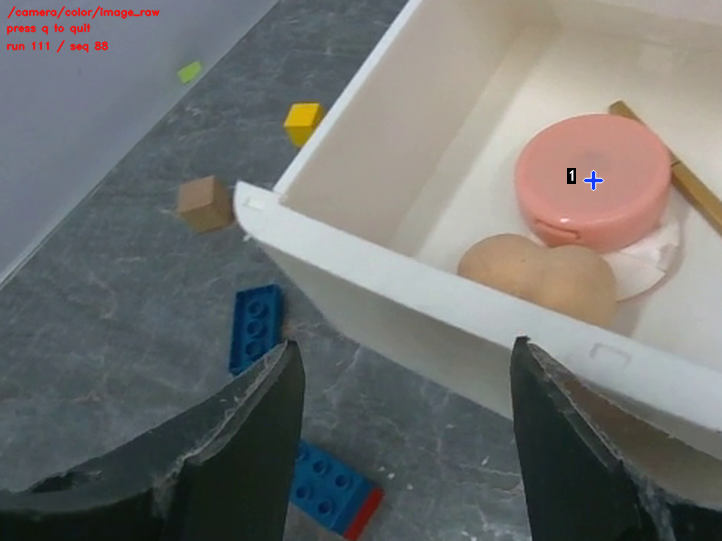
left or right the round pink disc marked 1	right
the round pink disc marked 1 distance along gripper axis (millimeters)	91
